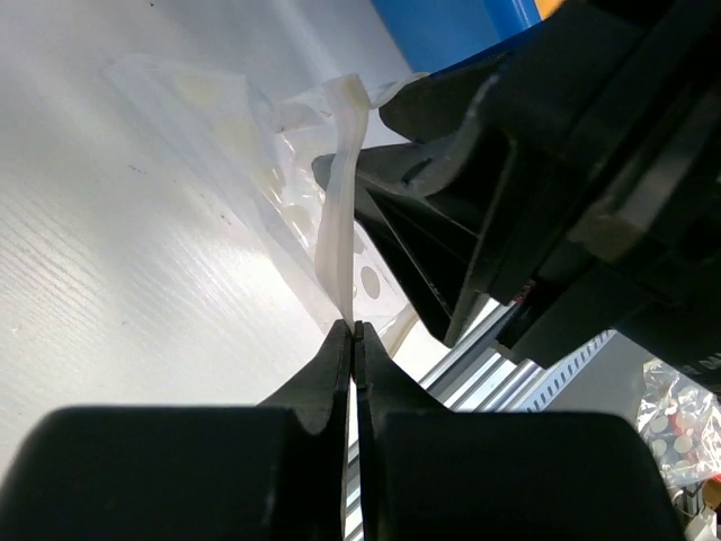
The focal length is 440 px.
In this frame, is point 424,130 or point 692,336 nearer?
point 692,336

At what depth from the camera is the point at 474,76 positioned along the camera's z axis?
13.0 cm

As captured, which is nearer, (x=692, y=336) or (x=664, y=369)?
(x=692, y=336)

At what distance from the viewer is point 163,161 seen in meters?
0.23

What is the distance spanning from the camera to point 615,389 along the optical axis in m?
0.56

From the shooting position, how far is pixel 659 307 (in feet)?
0.27

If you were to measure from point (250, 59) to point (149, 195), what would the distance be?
0.09 meters

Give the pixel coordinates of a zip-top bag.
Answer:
[321, 214]

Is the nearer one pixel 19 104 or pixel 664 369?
pixel 19 104

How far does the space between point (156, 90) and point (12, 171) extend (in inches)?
2.93

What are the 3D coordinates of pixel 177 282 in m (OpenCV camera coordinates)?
(-0.106, 0.004, 0.251)

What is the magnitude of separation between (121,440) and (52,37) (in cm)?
22.9

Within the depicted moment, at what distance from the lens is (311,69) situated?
249 millimetres

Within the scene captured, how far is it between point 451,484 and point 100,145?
237mm

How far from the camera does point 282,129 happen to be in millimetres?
250

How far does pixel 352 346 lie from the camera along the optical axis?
0.12 m

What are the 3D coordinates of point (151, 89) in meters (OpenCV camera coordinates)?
(-0.104, -0.091, 0.215)

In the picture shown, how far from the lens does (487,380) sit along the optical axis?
42.3 cm
